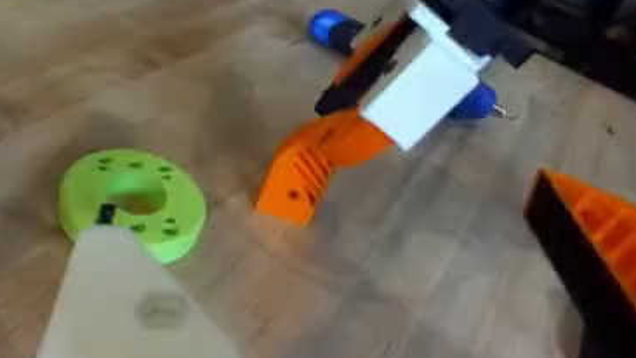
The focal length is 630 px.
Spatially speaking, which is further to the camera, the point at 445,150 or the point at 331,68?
the point at 331,68

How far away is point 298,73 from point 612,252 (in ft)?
1.667

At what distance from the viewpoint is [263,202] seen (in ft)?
1.440

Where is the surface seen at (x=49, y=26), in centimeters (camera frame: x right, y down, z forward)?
(-23.6, -13.4, 52.9)

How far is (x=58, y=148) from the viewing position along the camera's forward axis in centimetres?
41.1

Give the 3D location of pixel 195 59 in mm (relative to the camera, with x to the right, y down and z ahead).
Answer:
(-114, -111, 576)

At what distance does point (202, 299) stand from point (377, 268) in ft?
0.443

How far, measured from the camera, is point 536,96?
0.823m

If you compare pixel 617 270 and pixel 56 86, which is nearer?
pixel 617 270

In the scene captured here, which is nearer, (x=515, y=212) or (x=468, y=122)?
(x=515, y=212)

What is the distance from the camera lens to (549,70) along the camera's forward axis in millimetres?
929

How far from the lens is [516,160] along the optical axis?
657mm

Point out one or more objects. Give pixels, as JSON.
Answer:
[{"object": "holder", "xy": [134, 344]}]

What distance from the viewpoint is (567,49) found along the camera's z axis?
76.91 inches

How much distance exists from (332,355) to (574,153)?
1.509 ft

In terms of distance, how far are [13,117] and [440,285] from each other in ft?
1.047

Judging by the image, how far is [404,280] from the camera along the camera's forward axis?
44.3 centimetres

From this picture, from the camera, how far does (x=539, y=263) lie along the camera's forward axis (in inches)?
20.65
